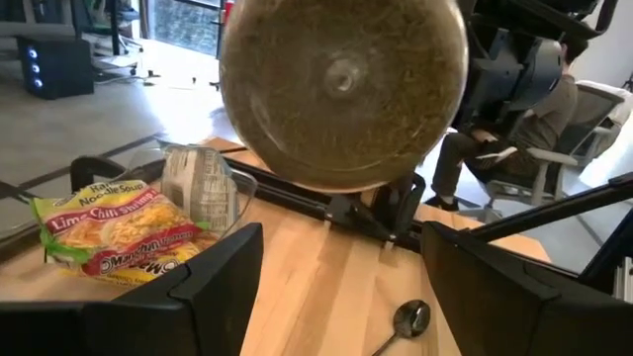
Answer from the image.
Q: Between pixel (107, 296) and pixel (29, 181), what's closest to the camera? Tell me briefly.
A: Pixel (107, 296) sits closer.
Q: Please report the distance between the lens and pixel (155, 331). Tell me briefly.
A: It's about 4.7 cm away.
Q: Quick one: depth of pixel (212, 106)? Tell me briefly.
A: Pixel (212, 106) sits about 366.8 cm away.
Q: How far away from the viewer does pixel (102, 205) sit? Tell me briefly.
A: Approximately 32.3 cm.
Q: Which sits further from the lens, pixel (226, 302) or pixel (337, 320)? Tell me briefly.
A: I think pixel (337, 320).
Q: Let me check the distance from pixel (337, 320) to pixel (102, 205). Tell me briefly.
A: I'd say 28.7 cm.
